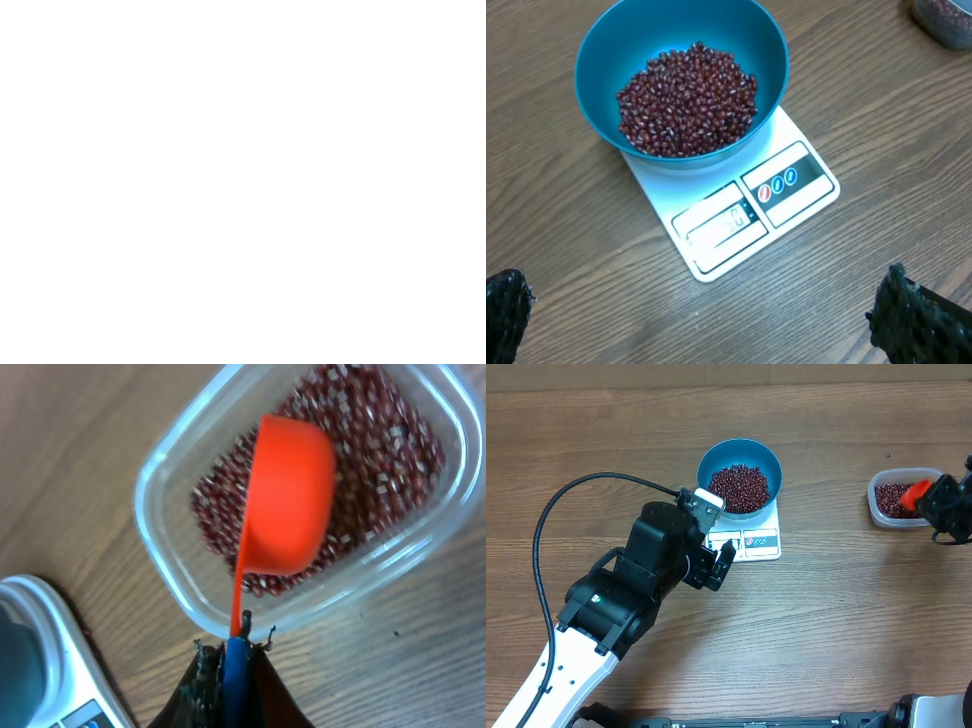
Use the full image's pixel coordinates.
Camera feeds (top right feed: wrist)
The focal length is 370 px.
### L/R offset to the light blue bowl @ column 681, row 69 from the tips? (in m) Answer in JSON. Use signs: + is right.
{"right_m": -0.024}

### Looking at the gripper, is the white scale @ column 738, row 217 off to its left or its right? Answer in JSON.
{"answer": "right"}

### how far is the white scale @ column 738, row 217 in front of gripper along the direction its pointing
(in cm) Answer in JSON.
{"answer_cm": 19.7}

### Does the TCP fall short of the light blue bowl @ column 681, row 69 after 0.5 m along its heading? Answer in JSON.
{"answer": false}

